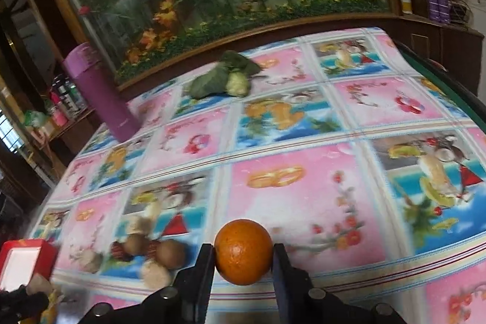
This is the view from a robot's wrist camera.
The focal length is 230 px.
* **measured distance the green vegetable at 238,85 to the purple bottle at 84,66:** 11.1 inches
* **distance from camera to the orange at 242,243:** 4.2 inches
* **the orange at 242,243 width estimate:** 1.1 inches
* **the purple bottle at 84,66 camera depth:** 11.2 inches
